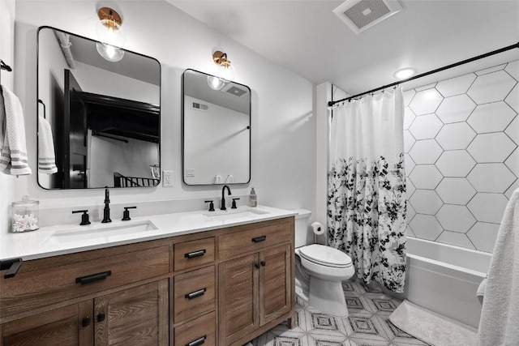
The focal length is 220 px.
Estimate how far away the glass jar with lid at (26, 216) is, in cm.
104.4
